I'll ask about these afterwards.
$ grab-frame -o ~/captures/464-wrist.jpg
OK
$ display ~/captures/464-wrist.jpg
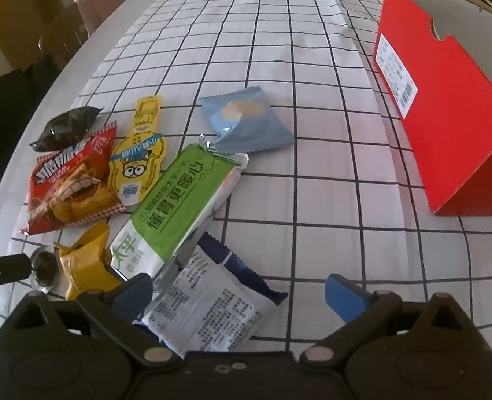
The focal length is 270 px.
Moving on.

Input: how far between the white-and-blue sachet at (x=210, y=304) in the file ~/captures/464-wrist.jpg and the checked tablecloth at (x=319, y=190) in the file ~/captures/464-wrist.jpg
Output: 11.0 cm
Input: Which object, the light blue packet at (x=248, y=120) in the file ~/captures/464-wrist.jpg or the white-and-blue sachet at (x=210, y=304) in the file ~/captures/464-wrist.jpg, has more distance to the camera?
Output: the light blue packet
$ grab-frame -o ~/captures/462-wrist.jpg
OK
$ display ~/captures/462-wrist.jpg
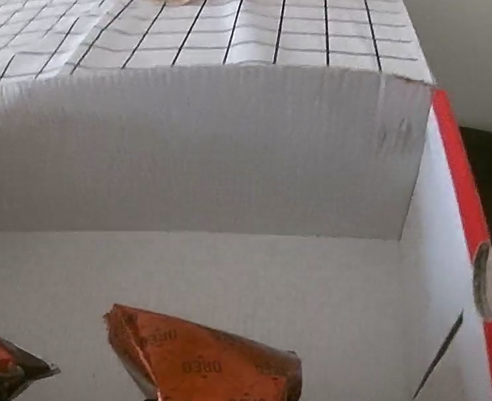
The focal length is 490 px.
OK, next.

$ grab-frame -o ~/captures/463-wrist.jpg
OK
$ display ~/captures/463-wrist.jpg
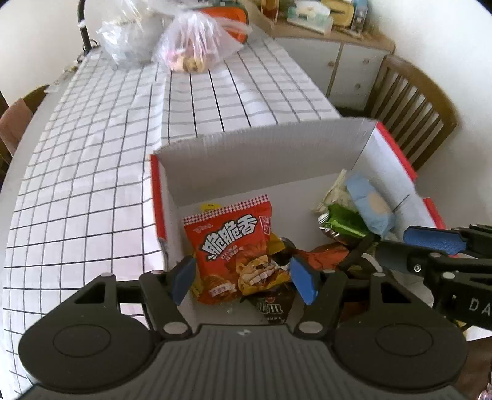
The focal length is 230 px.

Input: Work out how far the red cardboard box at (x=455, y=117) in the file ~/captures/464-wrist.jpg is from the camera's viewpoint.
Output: 13.7 cm
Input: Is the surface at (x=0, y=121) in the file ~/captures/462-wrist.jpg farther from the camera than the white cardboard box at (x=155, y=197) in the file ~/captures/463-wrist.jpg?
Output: yes
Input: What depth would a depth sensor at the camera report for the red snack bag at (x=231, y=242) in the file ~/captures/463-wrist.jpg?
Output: 23.2 cm
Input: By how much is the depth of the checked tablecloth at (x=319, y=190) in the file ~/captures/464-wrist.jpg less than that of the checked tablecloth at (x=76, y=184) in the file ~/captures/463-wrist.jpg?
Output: 12.3 cm
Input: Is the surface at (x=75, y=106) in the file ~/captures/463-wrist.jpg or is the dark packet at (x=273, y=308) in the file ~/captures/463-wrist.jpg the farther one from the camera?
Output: the surface at (x=75, y=106) in the file ~/captures/463-wrist.jpg
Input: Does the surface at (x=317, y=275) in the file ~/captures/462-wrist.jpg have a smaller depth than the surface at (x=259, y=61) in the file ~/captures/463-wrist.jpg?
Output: yes
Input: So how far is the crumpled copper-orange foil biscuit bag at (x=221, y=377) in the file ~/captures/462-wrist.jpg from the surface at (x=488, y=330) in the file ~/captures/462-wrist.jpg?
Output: 8.0 cm
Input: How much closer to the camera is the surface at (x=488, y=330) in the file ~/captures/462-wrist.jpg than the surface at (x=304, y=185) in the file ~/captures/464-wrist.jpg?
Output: 6.7 cm
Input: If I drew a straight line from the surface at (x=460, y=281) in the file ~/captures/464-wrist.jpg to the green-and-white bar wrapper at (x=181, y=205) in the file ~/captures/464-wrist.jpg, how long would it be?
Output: 20.7 cm
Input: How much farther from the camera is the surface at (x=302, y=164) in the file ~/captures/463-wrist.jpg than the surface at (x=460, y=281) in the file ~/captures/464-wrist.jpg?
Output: 14.7 cm
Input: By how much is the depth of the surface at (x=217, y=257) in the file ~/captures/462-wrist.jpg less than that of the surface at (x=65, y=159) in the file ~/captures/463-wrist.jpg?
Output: 6.5 cm
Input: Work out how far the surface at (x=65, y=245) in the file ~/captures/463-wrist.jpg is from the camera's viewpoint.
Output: 26.3 cm
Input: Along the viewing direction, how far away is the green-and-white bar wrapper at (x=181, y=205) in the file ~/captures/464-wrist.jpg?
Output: 17.3 cm
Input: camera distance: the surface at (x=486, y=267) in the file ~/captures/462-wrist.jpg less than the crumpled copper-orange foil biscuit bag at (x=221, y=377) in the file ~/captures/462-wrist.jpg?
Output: no
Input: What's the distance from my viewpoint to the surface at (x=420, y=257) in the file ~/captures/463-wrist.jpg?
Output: 10.4 cm
